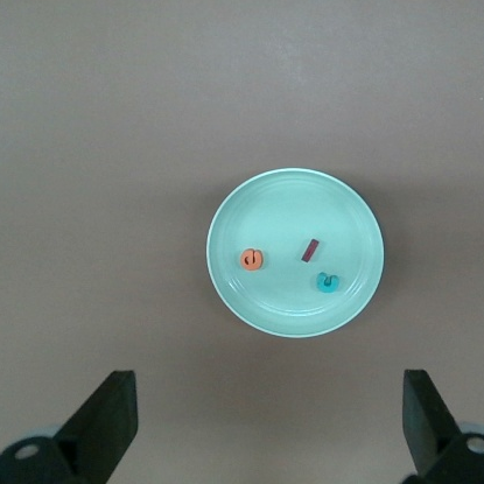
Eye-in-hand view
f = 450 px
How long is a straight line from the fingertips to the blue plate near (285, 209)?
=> My estimate: 14.0 inches.
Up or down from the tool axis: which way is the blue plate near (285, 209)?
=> Go up.
